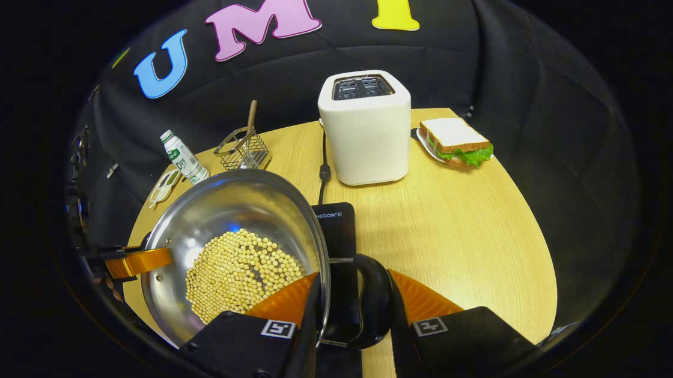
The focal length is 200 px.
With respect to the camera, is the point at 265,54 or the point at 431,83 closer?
the point at 265,54

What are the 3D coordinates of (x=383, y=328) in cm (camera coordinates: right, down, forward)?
(2.3, 8.4, 7.4)

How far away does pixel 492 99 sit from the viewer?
1.555ft

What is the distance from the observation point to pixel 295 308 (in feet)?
0.274

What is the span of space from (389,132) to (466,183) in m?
0.170

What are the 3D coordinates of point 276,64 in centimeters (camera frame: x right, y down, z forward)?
(-20.2, -44.7, 46.9)

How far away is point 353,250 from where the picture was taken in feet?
0.656

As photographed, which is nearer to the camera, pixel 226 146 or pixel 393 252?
pixel 393 252

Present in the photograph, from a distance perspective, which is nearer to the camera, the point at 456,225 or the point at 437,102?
the point at 456,225

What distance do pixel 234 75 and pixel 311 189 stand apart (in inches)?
21.36

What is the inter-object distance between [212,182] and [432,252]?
0.978 ft

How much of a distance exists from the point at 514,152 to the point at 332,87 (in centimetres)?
70.2

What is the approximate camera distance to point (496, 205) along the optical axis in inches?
8.84

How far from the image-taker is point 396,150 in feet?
0.830

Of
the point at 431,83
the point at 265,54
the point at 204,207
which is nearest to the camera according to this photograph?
the point at 204,207

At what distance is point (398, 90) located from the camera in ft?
0.675

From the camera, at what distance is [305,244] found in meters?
0.171

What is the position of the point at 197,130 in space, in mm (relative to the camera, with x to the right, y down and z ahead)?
(-585, -274, 611)

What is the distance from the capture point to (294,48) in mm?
430

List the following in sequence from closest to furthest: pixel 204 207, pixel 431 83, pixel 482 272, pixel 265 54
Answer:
1. pixel 482 272
2. pixel 204 207
3. pixel 265 54
4. pixel 431 83

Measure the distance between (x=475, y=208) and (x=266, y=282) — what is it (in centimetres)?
30.2

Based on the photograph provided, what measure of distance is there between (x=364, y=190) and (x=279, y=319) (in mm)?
264

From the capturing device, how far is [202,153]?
0.610 metres
